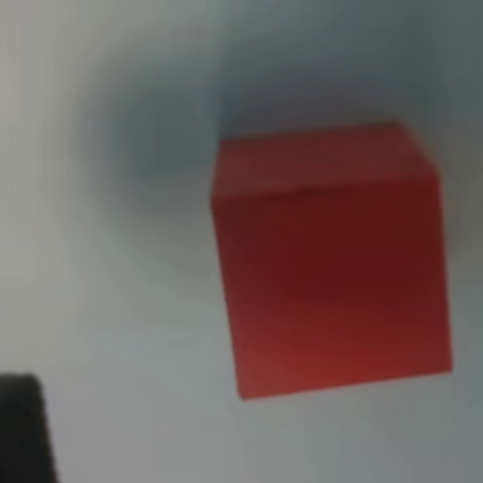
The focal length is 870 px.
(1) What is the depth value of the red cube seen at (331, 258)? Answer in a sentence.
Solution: The z-distance from the camera to the red cube seen at (331, 258) is 15.4 cm.
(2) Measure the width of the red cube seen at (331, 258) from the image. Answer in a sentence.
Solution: The span of the red cube seen at (331, 258) from edge to edge is 4.0 cm.
